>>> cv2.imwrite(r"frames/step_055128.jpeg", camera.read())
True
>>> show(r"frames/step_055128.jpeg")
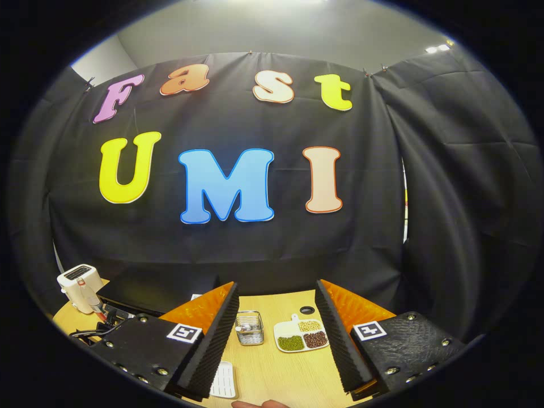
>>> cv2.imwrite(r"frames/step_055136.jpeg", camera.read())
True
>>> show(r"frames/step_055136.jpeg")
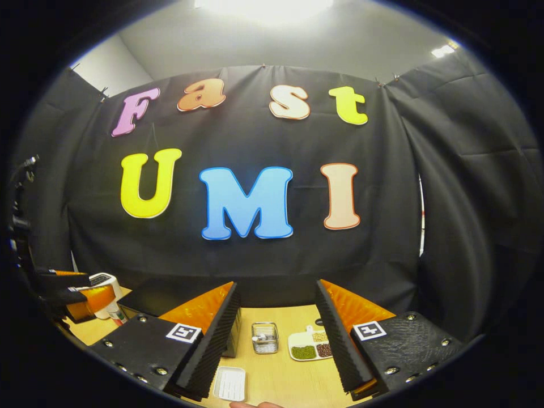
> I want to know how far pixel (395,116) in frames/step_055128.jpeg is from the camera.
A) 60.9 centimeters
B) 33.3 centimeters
A) 60.9 centimeters
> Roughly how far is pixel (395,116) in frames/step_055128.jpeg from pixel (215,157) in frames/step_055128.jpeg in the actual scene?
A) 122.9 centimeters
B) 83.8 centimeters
B) 83.8 centimeters
